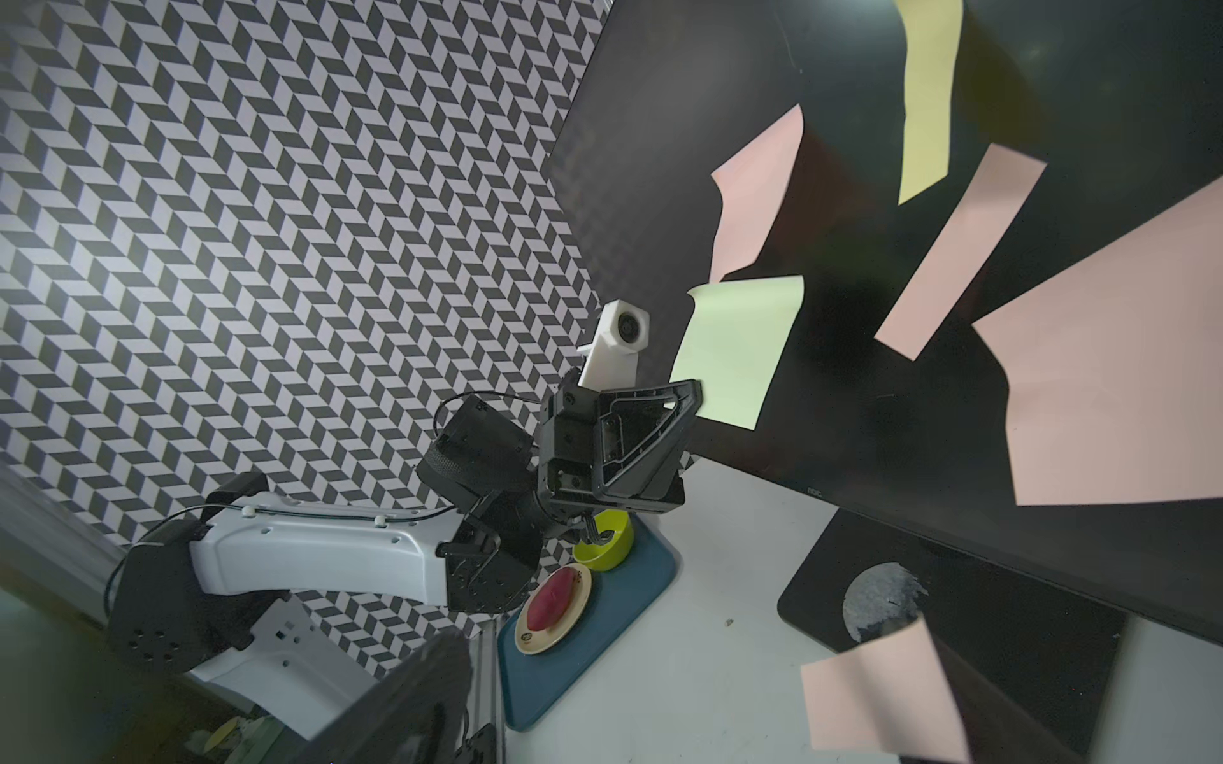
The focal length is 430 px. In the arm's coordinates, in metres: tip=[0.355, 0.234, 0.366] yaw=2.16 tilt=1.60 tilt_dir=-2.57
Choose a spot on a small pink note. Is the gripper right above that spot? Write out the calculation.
Small pink note: pixel (880, 701)
Going straight down, the gripper lands: below the picture
Gap right in the picture ≈ 0.037 m
Gap up in the picture ≈ -0.013 m (measured parallel to the ground, though from here the point appears above the landing spot)
Picture right, in the arm's axes = (cos(yaw), sin(yaw)) = (cos(2.16), sin(2.16)) = (-0.556, 0.831)
Picture up, in the arm's axes = (-sin(yaw), cos(yaw)) = (-0.831, -0.556)
Move = gap right × picture right + gap up × picture up = 0.037 × (-0.556, 0.831) + (-0.013) × (-0.831, -0.556) = (-0.010, 0.038) m
Goal = tip + move = (0.355, 0.234) + (-0.010, 0.038) = (0.345, 0.272) m
Length of the move = √((-0.010)² + 0.038²) = 0.039 m
Lined up (within 0.02 m)? 0.039 ≥ 0.02, so no
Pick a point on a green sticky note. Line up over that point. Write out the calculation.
Green sticky note: pixel (734, 351)
Going straight down, the gripper lands: below the picture
Gap right in the picture ≈ 0.045 m
Gap up in the picture ≈ 0.162 m
Picture right, in the arm's axes = (cos(yaw), sin(yaw)) = (cos(2.16), sin(2.16)) = (-0.556, 0.831)
Picture up, in the arm's axes = (-sin(yaw), cos(yaw)) = (-0.831, -0.556)
Move = gap right × picture right + gap up × picture up = 0.045 × (-0.556, 0.831) + 0.162 × (-0.831, -0.556) = (-0.160, -0.053) m
Goal = tip + move = (0.355, 0.234) + (-0.160, -0.053) = (0.195, 0.181) m
Length of the move = √((-0.160)² + (-0.053)²) = 0.169 m
Lined up before the move (within 0.02 m)? 0.169 ≥ 0.02, so no
